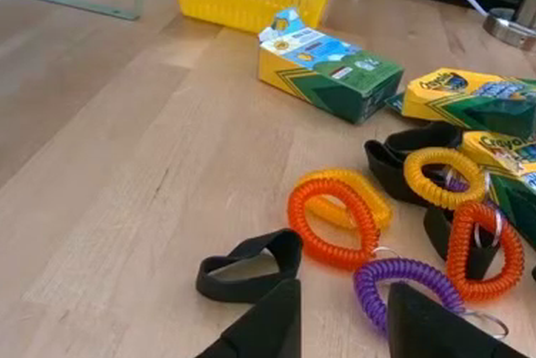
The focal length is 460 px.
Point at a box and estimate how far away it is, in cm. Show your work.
Location: (314, 66)
Endpoints: (259, 35), (384, 101)
Span in the image = sqrt((384 - 259)^2 + (101 - 35)^2) = 141 px
True span ≈ 13.3 cm
Depth = focal length * true span / span in the image = 460 * 13.3 / 141 = 43.4 cm
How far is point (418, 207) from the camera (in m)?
0.337
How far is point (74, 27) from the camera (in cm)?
46.4
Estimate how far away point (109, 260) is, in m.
0.258
